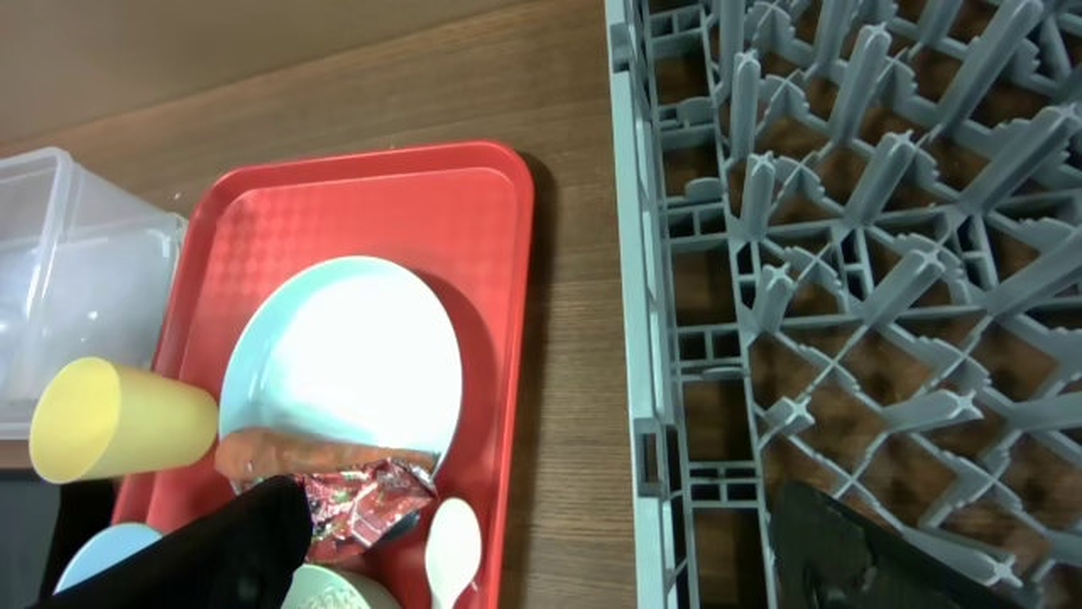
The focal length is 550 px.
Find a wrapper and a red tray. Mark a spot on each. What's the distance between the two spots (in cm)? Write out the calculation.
Wrapper: pixel (364, 498), depth ≈ 31.5 cm
Red tray: pixel (509, 188), depth ≈ 37.6 cm
Difference across the image ≈ 20.7 cm
Depth difference = 37.6 - 31.5 = 6.1 cm
Straight-line distance = √(difference across the image² + depth difference²) = √(20.7² + 6.1²) = 21.6 cm
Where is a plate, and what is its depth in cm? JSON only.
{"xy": [347, 362], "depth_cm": 37.6}
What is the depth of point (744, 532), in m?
0.276
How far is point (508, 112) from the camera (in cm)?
39.8
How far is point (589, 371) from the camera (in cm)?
32.6
